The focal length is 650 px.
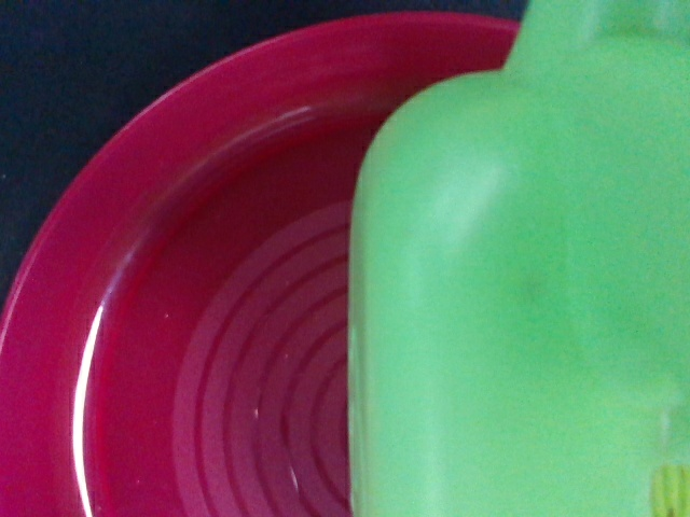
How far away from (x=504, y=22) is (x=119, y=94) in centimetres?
9.1

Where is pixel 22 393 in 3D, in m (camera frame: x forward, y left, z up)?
(0.145, 0.071, -0.029)

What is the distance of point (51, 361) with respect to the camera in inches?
5.84

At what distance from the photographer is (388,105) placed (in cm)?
15.3

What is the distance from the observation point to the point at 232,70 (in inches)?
5.52

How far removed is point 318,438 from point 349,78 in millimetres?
85

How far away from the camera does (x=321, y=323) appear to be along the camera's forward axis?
0.156 meters

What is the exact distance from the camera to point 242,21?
159 mm

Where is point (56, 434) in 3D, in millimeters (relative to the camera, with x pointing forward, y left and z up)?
(150, 66, -40)

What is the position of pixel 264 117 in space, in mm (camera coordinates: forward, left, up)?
(150, 19, 32)

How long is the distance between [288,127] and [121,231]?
0.147 ft

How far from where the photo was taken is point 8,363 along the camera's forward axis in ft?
0.468

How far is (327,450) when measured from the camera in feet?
0.514

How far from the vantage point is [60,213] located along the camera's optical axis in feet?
0.462

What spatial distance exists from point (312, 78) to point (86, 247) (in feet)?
0.206

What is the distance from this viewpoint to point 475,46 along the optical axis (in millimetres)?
141

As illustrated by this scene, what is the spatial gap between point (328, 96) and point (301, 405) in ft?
0.239
